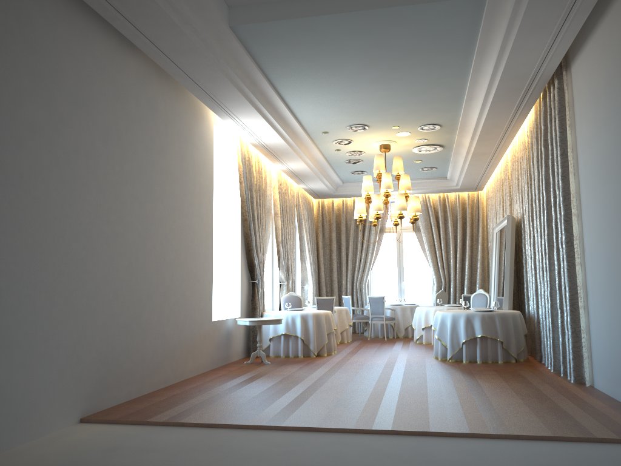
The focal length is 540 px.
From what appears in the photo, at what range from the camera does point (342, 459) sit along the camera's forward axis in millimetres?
4015

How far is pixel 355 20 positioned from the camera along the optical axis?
6221 millimetres

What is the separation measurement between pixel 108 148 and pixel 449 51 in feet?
14.5

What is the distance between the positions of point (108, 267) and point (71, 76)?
2013 mm

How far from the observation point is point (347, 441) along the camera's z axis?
450 centimetres

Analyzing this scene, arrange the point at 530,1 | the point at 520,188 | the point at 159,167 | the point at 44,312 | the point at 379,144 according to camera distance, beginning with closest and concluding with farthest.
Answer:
the point at 44,312
the point at 530,1
the point at 159,167
the point at 520,188
the point at 379,144

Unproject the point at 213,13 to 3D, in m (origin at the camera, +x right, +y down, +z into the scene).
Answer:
(-1.07, -2.41, 5.91)

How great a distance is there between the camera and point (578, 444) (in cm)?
432

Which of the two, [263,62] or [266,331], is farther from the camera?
[266,331]

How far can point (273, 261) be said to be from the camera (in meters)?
13.0

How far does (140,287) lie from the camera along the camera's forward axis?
6538 millimetres

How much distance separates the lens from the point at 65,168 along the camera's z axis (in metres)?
5.21

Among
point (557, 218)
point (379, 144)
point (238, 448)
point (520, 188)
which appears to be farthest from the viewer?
point (379, 144)

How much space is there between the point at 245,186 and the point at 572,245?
5788 millimetres

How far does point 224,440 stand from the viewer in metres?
4.57

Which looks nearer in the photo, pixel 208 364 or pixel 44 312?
pixel 44 312

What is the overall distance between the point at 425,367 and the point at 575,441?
4.18m

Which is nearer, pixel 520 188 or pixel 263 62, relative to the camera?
pixel 263 62

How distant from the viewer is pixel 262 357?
9.28m

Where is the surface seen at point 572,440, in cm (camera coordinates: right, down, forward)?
(214, 170, 440)

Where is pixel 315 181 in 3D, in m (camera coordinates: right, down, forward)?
(0.13, -1.34, 13.86)

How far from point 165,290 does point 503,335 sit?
221 inches

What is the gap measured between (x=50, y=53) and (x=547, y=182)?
680 centimetres
